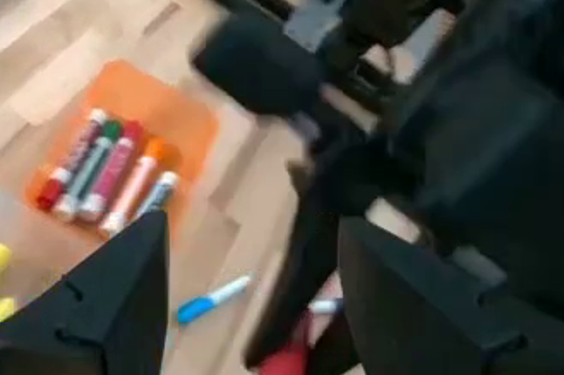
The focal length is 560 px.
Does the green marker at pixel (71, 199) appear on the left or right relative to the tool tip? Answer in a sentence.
The green marker at pixel (71, 199) is positioned to the gripper's left.
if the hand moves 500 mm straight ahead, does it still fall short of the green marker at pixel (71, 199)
No.
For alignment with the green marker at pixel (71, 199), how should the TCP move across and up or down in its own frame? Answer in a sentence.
The in-plane displacement from the gripper axis to the green marker at pixel (71, 199) amounts to 137 mm left and 163 mm down.
